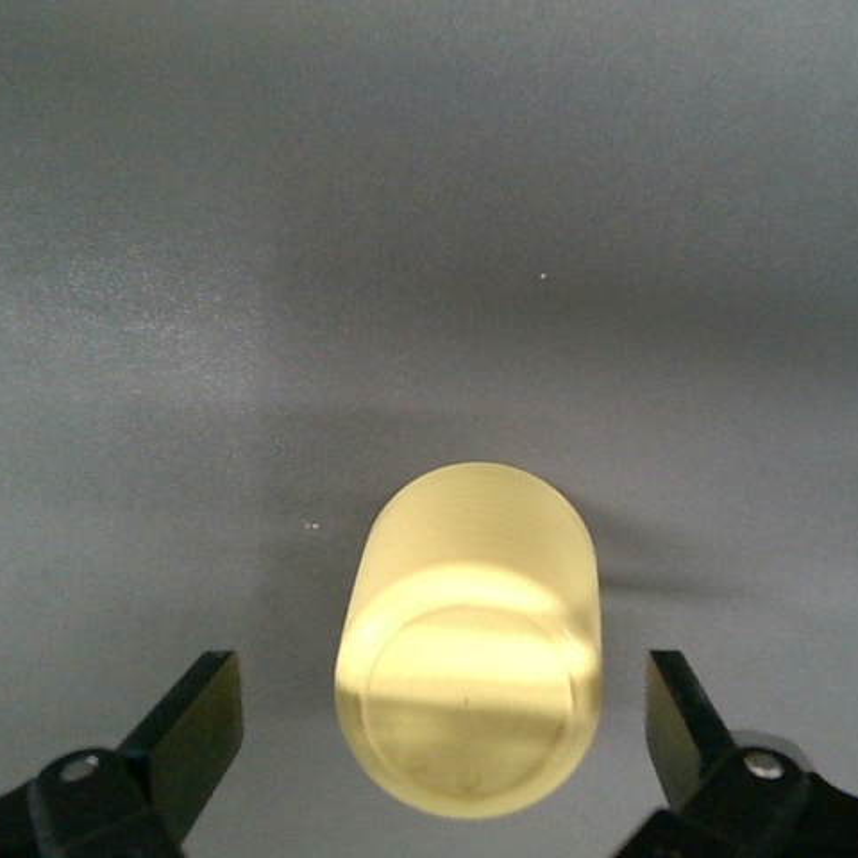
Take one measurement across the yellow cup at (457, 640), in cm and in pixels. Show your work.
Actual span ~ 5.5 cm
Edge pixels: (342, 640), (599, 640)
Span in the image = 599 - 342 = 257 px
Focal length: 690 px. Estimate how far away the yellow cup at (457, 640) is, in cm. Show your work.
Depth = focal length * actual span / span in the image = 690 * 5.5 / 257 = 14.8 cm
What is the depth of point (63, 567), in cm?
22.8
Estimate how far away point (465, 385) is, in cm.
21.8
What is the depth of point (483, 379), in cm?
21.8
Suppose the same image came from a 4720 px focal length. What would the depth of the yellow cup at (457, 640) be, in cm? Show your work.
Depth = focal length * actual span / span in the image = 4720 * 5.5 / 257 = 101.0 cm
